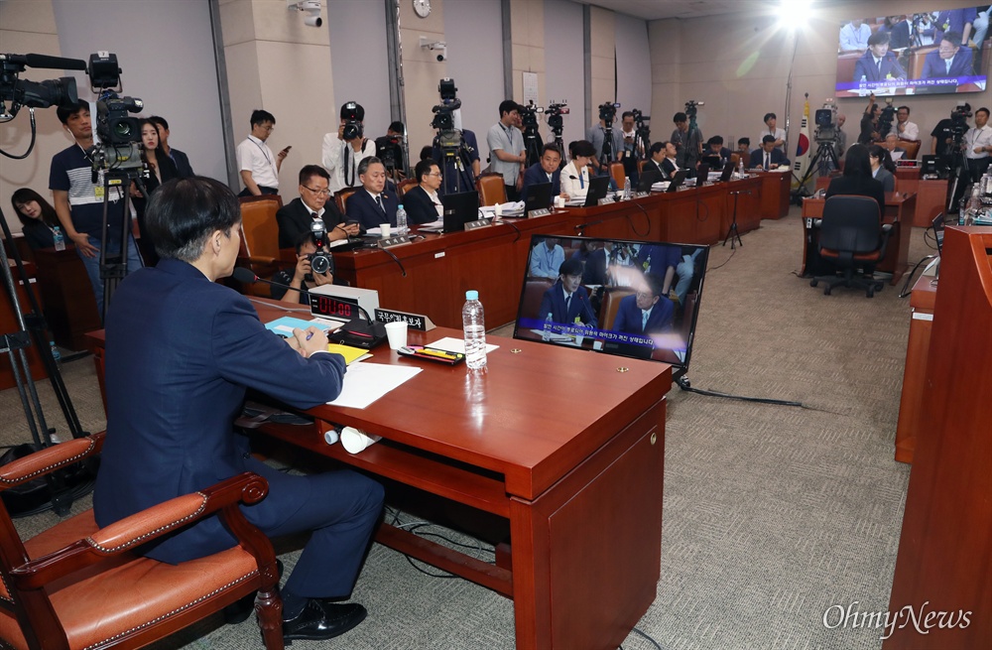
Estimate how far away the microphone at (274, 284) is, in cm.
195.5
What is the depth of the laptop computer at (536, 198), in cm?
472.3
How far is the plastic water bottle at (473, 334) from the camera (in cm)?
184.0
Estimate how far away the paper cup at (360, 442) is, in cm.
162.0
